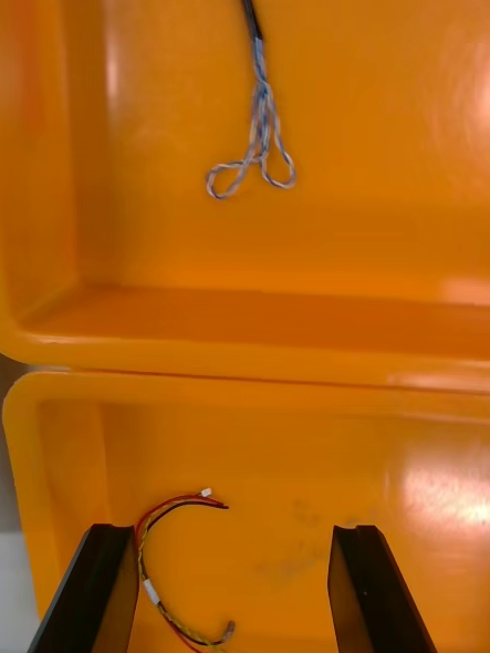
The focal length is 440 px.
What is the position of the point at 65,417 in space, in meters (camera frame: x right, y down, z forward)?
(-0.092, 0.047, 0.222)

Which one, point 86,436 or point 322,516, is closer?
point 86,436

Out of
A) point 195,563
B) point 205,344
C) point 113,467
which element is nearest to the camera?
point 205,344

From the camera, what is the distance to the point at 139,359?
182 mm

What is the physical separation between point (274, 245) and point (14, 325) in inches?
5.06

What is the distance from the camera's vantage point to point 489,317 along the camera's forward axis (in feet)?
0.754

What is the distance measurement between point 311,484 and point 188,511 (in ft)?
0.273

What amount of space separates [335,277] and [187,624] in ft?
0.919

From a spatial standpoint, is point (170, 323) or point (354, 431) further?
point (354, 431)

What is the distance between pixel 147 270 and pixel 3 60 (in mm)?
109

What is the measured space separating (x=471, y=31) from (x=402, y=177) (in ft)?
0.216

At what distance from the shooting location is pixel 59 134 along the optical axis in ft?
0.679

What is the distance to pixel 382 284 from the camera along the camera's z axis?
23.3 centimetres

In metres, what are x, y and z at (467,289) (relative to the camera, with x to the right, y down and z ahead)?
(0.118, -0.020, 0.233)

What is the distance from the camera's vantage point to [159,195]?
8.70 inches

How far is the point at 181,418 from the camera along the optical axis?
10.41 inches

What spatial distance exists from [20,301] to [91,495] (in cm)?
13.9

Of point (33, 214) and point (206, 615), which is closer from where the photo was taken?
point (33, 214)

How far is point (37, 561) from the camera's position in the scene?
0.222m

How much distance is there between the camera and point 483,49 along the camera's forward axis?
0.643 ft

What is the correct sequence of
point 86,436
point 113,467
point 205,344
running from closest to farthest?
point 205,344
point 86,436
point 113,467

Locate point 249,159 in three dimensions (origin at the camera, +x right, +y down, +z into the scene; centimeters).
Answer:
(0.2, -8.1, 21.1)

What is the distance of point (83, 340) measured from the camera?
0.180 meters
